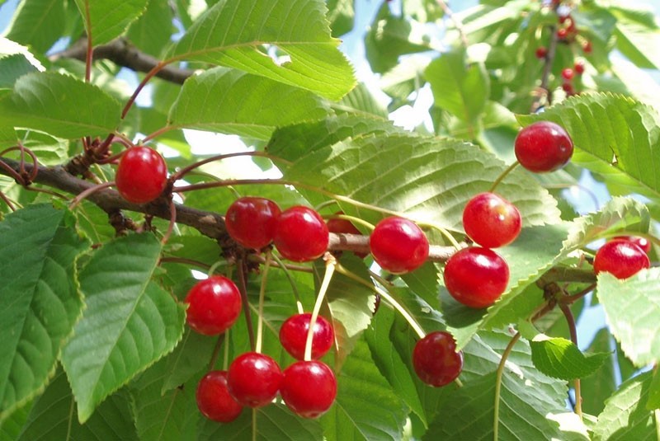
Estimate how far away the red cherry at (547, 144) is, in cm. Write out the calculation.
Opposite edges: (514, 147), (573, 147)
True span ≈ 2.1 cm
Span in pixels = 573 - 514 = 59 px
Focal length ≈ 1440 px
Depth = focal length × true span / span in pixels = 1440 × 2.1 / 59 = 51.3 cm
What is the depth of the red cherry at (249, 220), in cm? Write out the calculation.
Opposite edges: (225, 215), (279, 215)
True span ≈ 1.9 cm
Span in pixels = 279 - 225 = 54 px
Depth = focal length × true span / span in pixels = 1440 × 1.9 / 54 = 50.7 cm
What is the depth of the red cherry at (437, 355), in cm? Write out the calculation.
Opposite edges: (437, 331), (437, 387)
True span ≈ 2.0 cm
Span in pixels = 387 - 331 = 56 px
Depth = focal length × true span / span in pixels = 1440 × 2.0 / 56 = 51.4 cm
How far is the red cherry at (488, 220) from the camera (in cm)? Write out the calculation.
Opposite edges: (462, 221), (522, 221)
True span ≈ 2.1 cm
Span in pixels = 522 - 462 = 60 px
Depth = focal length × true span / span in pixels = 1440 × 2.1 / 60 = 50.4 cm
